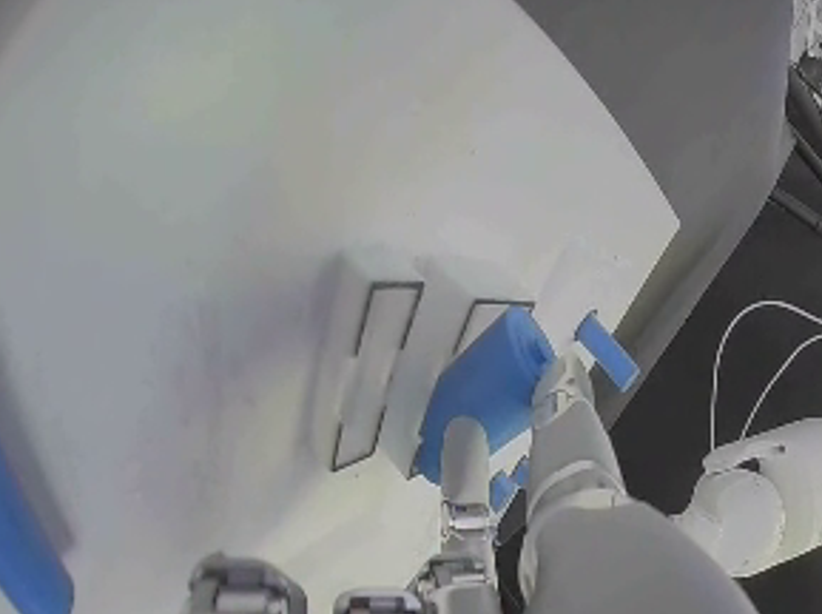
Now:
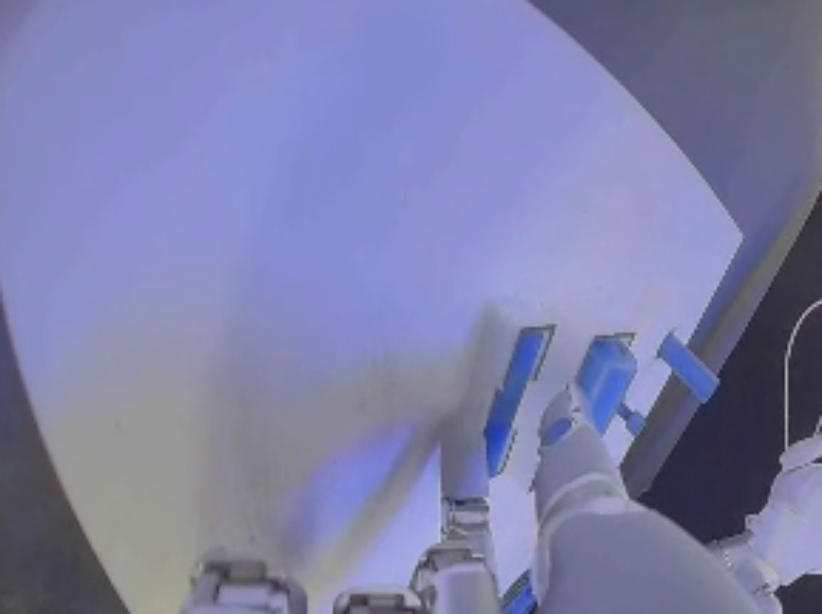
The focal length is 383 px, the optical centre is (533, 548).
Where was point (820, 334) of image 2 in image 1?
[753, 336]
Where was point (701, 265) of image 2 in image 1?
[630, 250]
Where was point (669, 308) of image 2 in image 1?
[591, 288]
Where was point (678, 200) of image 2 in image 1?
[605, 171]
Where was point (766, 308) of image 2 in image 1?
[701, 308]
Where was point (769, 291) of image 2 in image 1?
[705, 291]
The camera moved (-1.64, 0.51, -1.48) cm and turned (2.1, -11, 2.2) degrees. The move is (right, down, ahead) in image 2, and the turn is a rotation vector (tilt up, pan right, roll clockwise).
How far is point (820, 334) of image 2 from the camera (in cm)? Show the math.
Same point in image 1: (753, 336)
Lens distortion: too large to triangulate
Estimated depth ≈ 52.8 cm
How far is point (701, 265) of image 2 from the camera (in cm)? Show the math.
Same point in image 1: (630, 250)
Lens distortion: too large to triangulate
Estimated depth ≈ 21.0 cm
